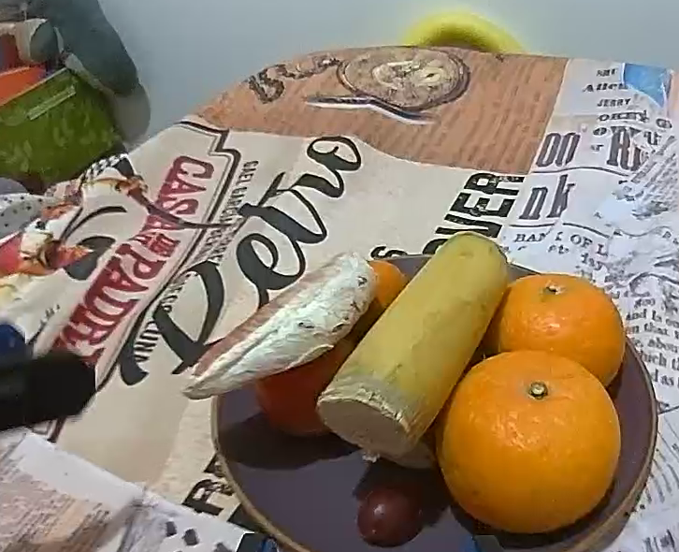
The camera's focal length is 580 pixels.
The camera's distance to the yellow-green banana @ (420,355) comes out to 18.5 cm.
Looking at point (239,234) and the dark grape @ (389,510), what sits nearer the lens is the dark grape @ (389,510).
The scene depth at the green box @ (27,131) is 133.9 cm.
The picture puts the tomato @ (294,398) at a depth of 22.0 cm.
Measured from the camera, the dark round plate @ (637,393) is 22.6 cm away.
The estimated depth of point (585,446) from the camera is 16.7 cm.
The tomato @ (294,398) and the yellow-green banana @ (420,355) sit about 6.0 cm from each other.
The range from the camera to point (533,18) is 115.6 cm.
